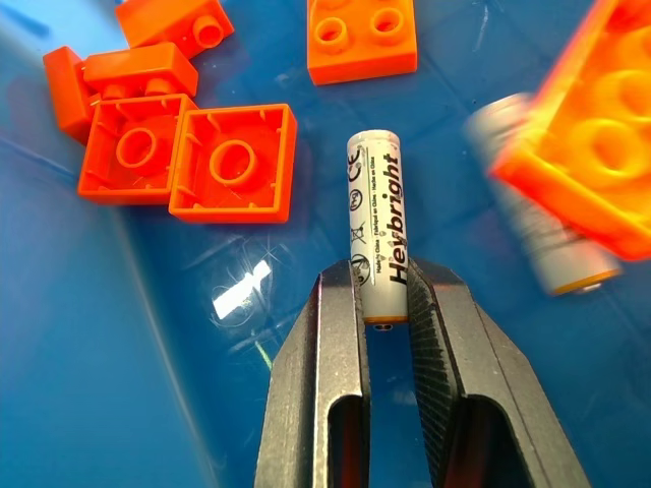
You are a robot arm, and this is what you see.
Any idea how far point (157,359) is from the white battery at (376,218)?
73 millimeters
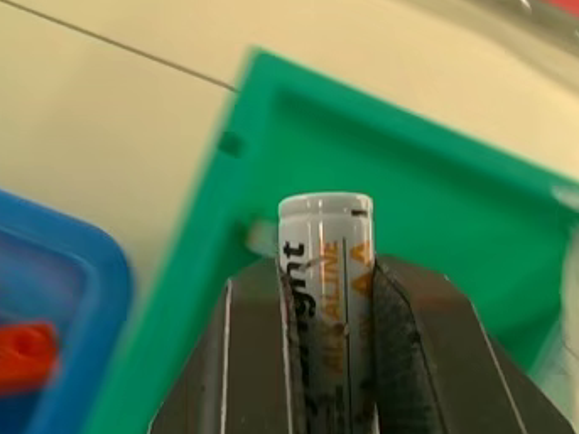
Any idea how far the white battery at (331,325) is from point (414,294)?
14 millimeters
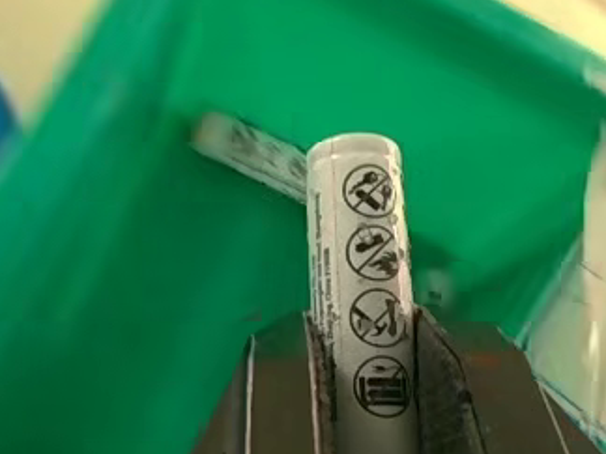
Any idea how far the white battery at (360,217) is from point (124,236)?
119 millimeters
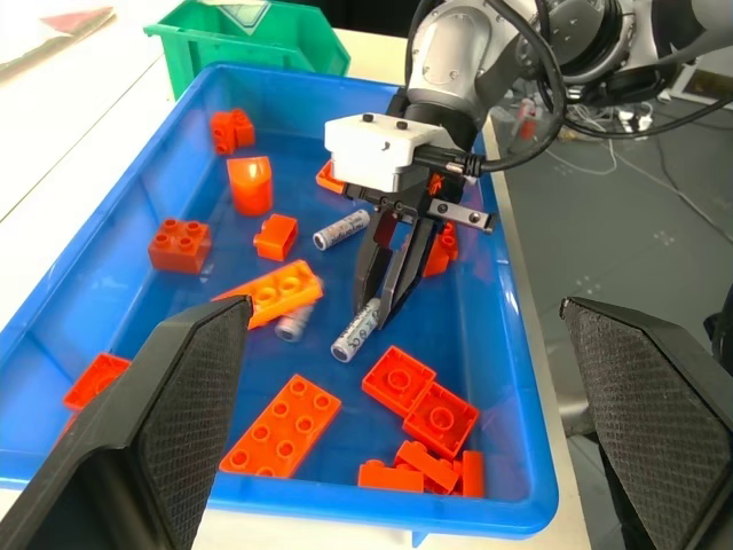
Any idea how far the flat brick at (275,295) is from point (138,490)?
204 millimeters
